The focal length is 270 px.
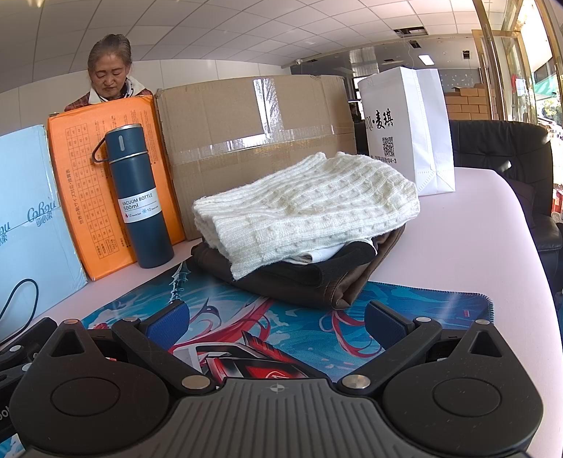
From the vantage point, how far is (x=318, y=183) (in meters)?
0.322

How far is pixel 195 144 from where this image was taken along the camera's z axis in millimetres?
444

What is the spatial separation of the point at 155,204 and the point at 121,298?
0.154 m

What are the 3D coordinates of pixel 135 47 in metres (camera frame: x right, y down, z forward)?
(-1.998, -2.542, 2.767)

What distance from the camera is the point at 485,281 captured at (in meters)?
0.213

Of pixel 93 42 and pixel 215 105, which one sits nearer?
pixel 215 105

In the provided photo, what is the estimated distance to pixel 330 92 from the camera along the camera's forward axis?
1.815ft

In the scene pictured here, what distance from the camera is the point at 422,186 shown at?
1.596 feet

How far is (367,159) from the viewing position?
33.0 centimetres

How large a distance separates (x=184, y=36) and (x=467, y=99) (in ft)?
13.255

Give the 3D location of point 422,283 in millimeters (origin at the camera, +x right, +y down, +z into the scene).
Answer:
(139, 52, 240)

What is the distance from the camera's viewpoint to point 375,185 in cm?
30.4

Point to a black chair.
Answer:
[503,148]

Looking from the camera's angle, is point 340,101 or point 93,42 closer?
point 340,101

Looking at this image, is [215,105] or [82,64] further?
[82,64]

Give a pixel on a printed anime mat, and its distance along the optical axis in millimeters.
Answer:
(302, 323), 223 millimeters

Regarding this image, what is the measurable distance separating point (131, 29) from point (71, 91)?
1310mm

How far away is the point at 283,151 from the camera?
0.524 metres

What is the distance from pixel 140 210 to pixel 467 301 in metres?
0.425

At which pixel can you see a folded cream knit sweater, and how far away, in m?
[306, 203], 0.293 m
